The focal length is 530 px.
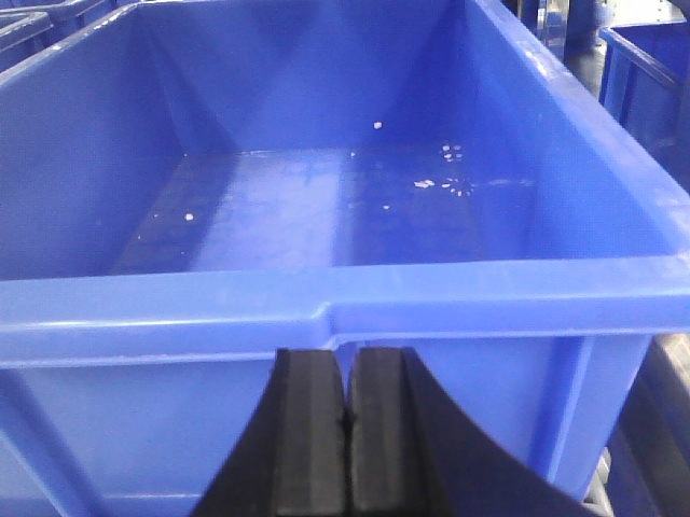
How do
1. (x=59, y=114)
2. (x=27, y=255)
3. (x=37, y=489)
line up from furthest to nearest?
(x=59, y=114)
(x=27, y=255)
(x=37, y=489)

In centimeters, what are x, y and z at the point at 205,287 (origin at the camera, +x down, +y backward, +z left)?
(1.3, -14.8, 3.8)

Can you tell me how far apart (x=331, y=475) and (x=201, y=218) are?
0.456 meters

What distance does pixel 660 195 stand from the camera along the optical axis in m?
0.176

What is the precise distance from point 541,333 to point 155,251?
38.9cm

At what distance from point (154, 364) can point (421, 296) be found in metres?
0.082

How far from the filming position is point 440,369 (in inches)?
6.73

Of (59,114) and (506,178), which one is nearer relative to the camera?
(506,178)

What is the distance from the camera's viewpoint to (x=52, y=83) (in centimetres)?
38.8

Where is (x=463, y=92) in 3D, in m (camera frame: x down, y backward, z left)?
(-0.143, -0.514, -0.113)

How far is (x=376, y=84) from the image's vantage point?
1.880 ft

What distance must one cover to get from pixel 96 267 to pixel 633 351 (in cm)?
38.5

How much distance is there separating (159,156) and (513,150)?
0.374 m

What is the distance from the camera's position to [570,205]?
23.6cm

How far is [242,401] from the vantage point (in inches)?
6.79

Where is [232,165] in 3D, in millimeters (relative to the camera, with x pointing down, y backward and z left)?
(-84, -593, 124)

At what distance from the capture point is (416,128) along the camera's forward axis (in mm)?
596

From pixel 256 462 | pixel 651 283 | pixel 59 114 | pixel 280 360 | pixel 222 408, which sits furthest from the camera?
pixel 59 114

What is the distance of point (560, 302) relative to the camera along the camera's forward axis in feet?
0.454

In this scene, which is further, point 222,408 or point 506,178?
point 506,178

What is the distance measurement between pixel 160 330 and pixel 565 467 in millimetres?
159

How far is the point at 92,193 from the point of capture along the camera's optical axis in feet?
1.403
